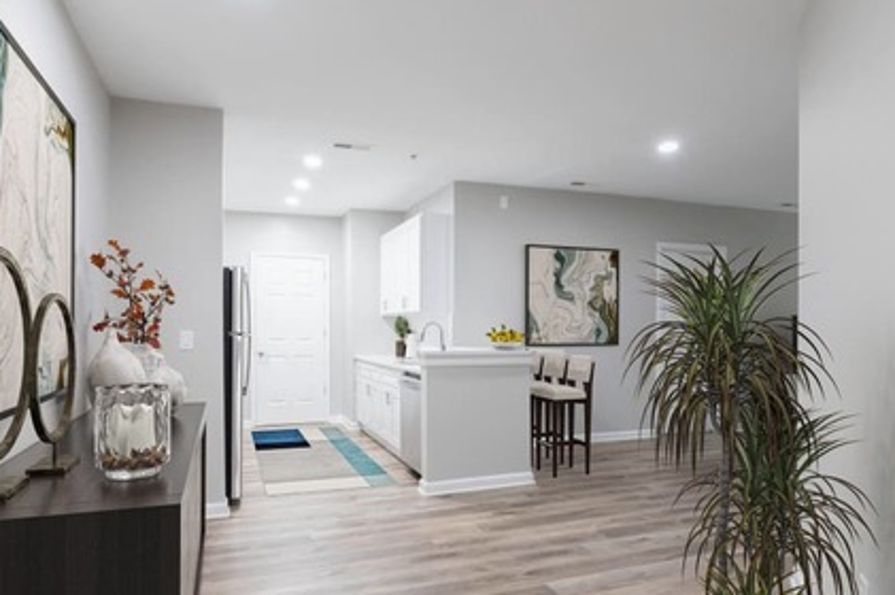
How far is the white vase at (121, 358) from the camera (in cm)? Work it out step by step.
Edge pixels: (111, 330), (111, 386)
True size ≈ 23.5 cm
Size in the image = 386 - 330 = 56 px
Focal length ≈ 600 px
Distance from the camera = focal length × true size / size in the image = 600 × 23.5 / 56 = 251.8 cm
